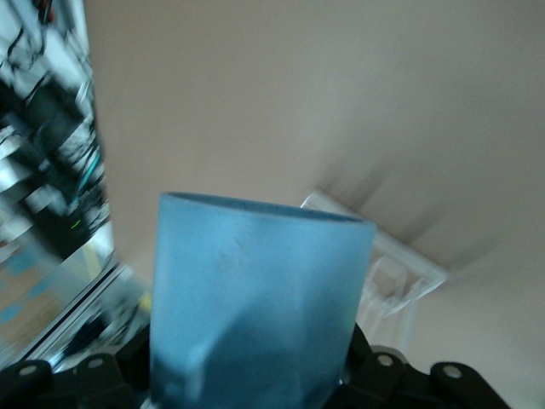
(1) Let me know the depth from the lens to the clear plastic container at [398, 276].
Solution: 0.513 metres
